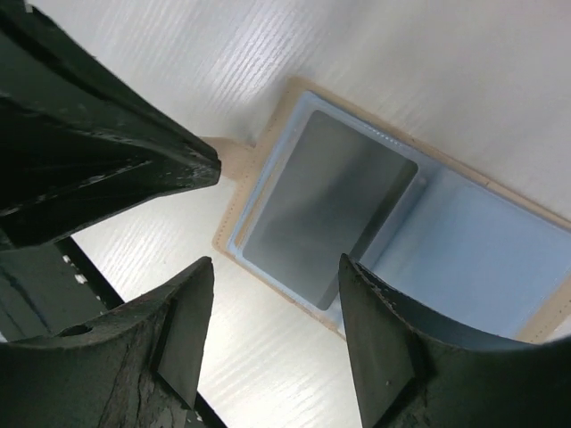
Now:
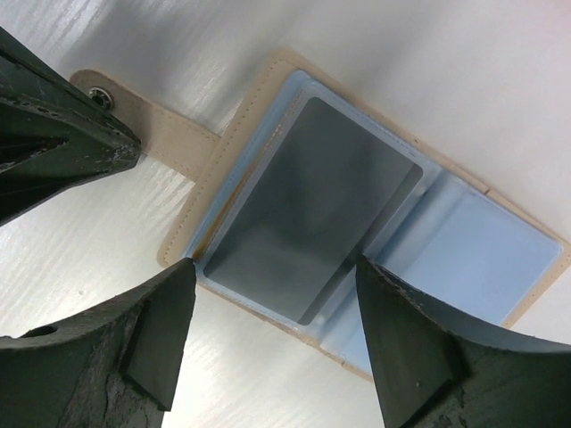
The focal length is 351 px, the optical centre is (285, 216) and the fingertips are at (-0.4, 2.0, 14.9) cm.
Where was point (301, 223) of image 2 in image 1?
[313, 213]
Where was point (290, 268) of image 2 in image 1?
[307, 253]
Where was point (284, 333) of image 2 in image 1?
[308, 317]
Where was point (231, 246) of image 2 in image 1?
[261, 233]
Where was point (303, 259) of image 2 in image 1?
[318, 245]
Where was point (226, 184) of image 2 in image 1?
[257, 183]
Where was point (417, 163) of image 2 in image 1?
[410, 159]
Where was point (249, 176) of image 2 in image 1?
[272, 177]
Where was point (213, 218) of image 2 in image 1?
[248, 211]
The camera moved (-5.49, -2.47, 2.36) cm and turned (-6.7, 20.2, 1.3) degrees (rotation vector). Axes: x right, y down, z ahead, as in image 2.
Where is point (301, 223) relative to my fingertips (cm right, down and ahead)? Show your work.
Same point in image 1: (313, 213)
Lens distortion: small
Corrected for the turn = (313, 213) rotated by (6.7, -20.2, -1.3) degrees = (186, 171)
Parallax in x = 186 - 301 = -115 px
Pixels from centre = 186 - 285 = -99 px
Depth = (focal length * move right - pixels from centre * move ahead) / parallax = (351 * (-5.49) - (-99) * 2.36) / (-115) = (-1926.99 - (-233.64)) / (-115) = -1693.35 / (-115) = 14.7 cm
Right of the camera = (x - centre x) * depth / focal length = (301 - 285) * 14.7 / 351 = 0.7 cm
Down from the camera = (y - centre y) * depth / focal length = (223 - 216) * 14.7 / 351 = 0.3 cm
From the fingertips = (right, down, depth) - fingertips = (0.7, 0.3, 14.7) - (-0.4, 2.0, 14.9) = (1.1, -1.7, -0.2) cm
Between the fingers? maybe
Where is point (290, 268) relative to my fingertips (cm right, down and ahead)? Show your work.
Same point in image 1: (307, 253)
Lens distortion: small
Corrected for the turn = (307, 253) rotated by (6.7, -20.2, -1.3) degrees = (181, 213)
Parallax in x = 181 - 290 = -109 px
Pixels from centre = 181 - 285 = -104 px
Depth = (focal length * move right - pixels from centre * move ahead) / parallax = (351 * (-5.49) - (-104) * 2.36) / (-109) = (-1926.99 - (-245.44)) / (-109) = -1681.55 / (-109) = 15.4 cm
Right of the camera = (x - centre x) * depth / focal length = (290 - 285) * 15.4 / 351 = 0.2 cm
Down from the camera = (y - centre y) * depth / focal length = (268 - 216) * 15.4 / 351 = 2.3 cm
From the fingertips = (right, down, depth) - fingertips = (0.2, 2.3, 15.4) - (-0.4, 2.0, 14.9) = (0.6, 0.3, 0.5) cm
Between the fingers? yes
